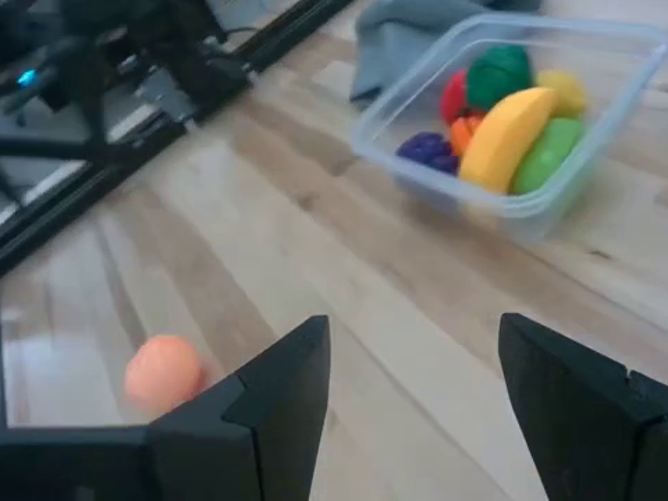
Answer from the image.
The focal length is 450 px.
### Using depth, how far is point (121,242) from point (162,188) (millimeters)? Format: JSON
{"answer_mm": 81}

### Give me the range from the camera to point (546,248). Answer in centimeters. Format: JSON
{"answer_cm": 29.0}

